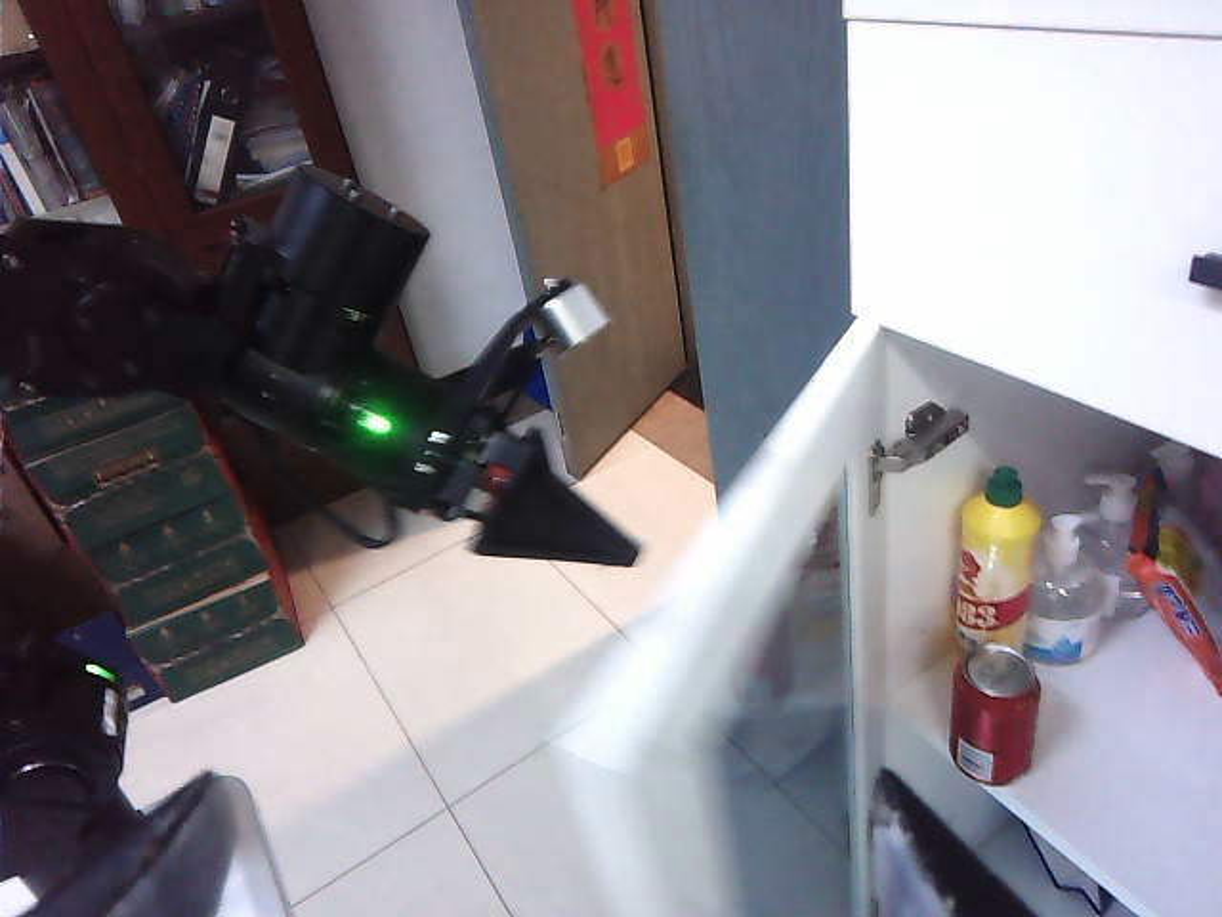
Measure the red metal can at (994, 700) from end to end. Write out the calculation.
True size ≈ 12.0 cm
Edges: (986, 781), (1001, 645)
Size in pixels = √((1001 - 986)² + (781 - 645)²) = 137 px
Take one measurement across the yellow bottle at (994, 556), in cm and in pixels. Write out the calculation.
True size ≈ 5.7 cm
Edges: (962, 554), (1032, 560)
Size in pixels = √((1032 - 962)² + (560 - 554)²) = 70 px
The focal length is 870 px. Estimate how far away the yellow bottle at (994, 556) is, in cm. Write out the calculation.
Depth = focal length × true size / size in pixels = 870 × 5.7 / 70 = 70.8 cm
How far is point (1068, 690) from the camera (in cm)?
79.7
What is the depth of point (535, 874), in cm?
127.6
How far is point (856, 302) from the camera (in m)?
0.59
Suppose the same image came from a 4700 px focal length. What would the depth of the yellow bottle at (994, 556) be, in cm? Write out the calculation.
Depth = focal length × true size / size in pixels = 4700 × 5.7 / 70 = 382.7 cm
